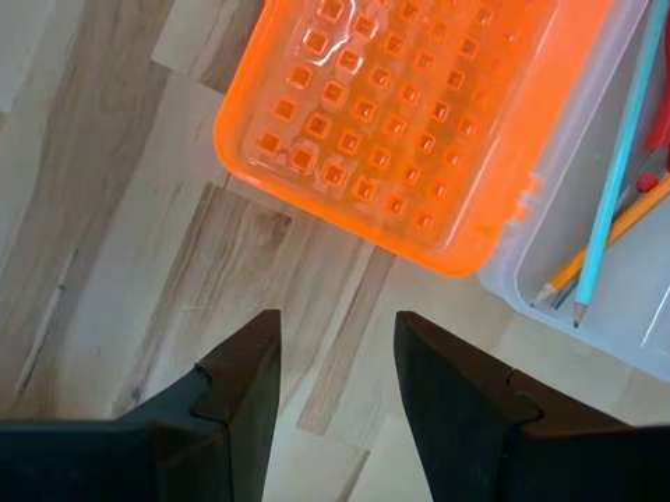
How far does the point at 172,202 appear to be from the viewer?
204mm

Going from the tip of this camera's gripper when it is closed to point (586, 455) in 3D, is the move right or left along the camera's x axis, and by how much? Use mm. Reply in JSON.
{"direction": "right", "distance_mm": 23}

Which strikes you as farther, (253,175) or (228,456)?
(253,175)

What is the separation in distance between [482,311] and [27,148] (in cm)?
23.3

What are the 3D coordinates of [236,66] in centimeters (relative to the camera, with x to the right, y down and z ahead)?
(-4.5, -8.4, 20.4)

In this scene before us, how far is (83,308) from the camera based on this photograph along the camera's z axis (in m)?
0.199

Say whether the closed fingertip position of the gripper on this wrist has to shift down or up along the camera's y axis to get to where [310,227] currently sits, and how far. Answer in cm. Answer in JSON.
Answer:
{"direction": "up", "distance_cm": 3.1}

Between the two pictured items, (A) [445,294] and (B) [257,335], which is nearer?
(B) [257,335]

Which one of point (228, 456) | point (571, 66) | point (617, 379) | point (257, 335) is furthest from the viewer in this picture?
point (617, 379)

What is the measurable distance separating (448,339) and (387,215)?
0.139 metres

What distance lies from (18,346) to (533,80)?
0.275 m

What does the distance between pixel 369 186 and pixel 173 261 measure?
3.93 inches

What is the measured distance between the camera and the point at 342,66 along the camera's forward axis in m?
0.214

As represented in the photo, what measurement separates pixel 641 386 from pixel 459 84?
207 millimetres

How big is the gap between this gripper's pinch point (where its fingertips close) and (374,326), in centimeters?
12.6

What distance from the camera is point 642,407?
27.7 cm

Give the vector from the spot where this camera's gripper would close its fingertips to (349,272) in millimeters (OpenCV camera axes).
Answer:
(4, -9, 117)

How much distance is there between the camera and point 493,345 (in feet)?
0.820

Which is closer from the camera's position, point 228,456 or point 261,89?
point 228,456

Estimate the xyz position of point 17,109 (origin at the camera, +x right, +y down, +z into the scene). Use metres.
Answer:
(-0.137, -0.061, 0.185)

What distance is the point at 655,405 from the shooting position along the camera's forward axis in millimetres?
279

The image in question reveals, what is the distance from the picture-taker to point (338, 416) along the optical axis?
0.767ft

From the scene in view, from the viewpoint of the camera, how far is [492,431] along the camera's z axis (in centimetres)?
6.5

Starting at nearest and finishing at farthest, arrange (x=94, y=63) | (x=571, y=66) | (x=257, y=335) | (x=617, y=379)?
(x=257, y=335)
(x=94, y=63)
(x=571, y=66)
(x=617, y=379)

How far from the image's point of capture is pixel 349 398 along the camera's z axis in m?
0.234

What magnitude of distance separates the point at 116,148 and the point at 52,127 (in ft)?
0.091

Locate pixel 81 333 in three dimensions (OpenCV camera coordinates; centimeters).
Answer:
(-11.7, 3.8, 20.0)
